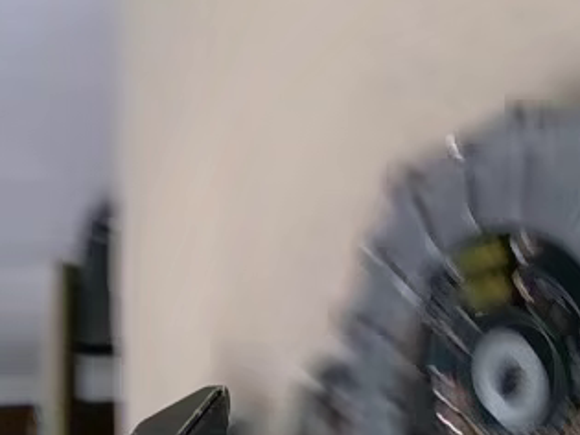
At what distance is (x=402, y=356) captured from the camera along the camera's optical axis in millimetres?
126

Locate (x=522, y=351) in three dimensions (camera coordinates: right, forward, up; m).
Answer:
(0.034, 0.103, -0.020)

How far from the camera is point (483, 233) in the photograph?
0.112 metres

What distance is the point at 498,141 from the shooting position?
4.35 inches

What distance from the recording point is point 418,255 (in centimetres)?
12.4

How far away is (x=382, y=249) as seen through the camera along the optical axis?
0.433 ft

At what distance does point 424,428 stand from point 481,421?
13 millimetres

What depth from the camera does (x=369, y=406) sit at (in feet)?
0.432

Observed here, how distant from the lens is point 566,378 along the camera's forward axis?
97 millimetres

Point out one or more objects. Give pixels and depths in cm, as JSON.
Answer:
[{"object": "lid", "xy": [544, 419], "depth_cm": 9.8}]

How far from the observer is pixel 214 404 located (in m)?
0.100

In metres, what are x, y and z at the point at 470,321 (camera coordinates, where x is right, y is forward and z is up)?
(0.029, 0.113, -0.017)
